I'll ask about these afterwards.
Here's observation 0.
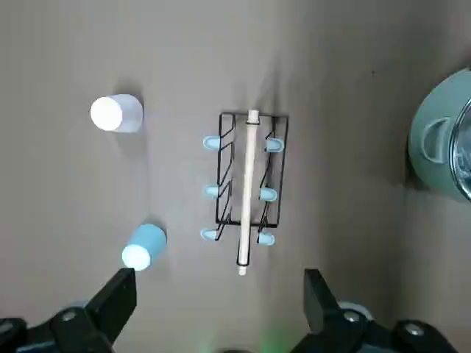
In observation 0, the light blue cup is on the left.
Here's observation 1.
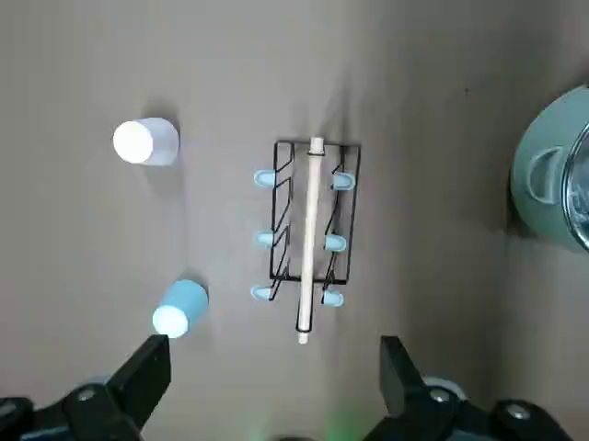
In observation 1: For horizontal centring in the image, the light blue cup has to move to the right.
